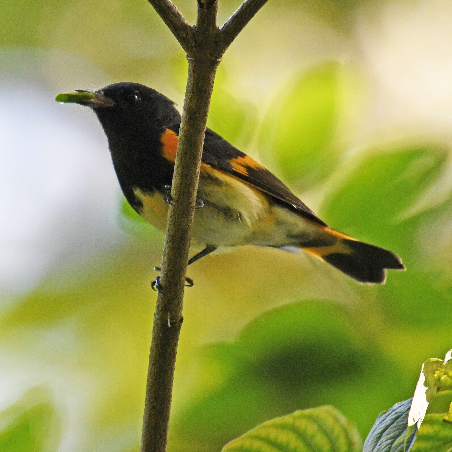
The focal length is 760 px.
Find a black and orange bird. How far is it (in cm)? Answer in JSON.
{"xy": [221, 188], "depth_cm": 24.8}
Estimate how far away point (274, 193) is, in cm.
25.7
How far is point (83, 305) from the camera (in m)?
0.242
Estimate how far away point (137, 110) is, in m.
0.252
